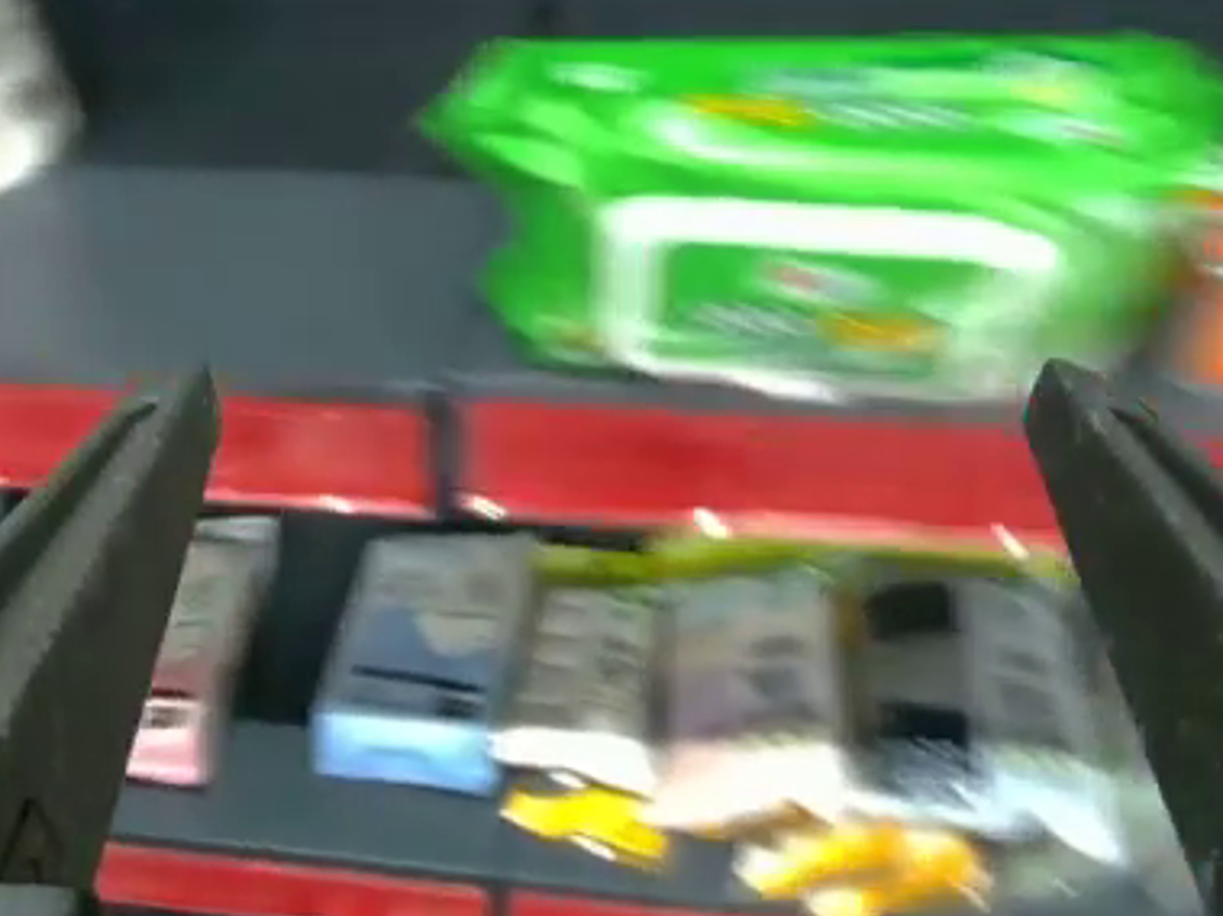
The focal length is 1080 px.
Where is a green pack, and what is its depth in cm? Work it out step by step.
Location: (837, 220)
Endpoints: (514, 216), (1185, 216)
Apparent span = 1185 - 514 = 671 px
Actual span: about 17.8 cm
Depth = focal length * actual span / apparent span = 1080 * 17.8 / 671 = 28.6 cm
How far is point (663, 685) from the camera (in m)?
0.697
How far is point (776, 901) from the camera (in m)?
0.622
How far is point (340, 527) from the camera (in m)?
0.832
